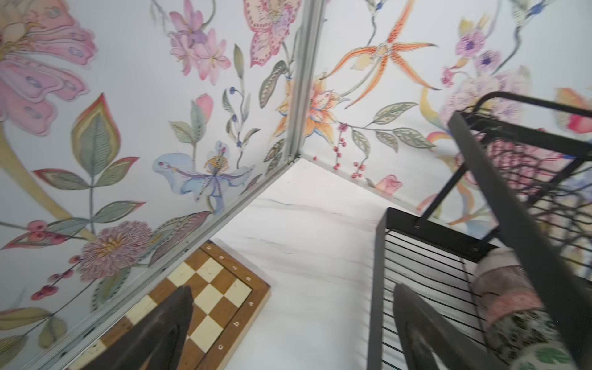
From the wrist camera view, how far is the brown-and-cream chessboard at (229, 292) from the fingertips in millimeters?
213 mm
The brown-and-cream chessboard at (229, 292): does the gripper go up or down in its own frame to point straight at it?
down
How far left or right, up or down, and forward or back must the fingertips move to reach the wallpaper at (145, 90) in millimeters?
172 mm left, 66 mm up, 205 mm forward
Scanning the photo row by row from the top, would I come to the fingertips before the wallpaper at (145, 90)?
no
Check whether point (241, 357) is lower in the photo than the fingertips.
yes
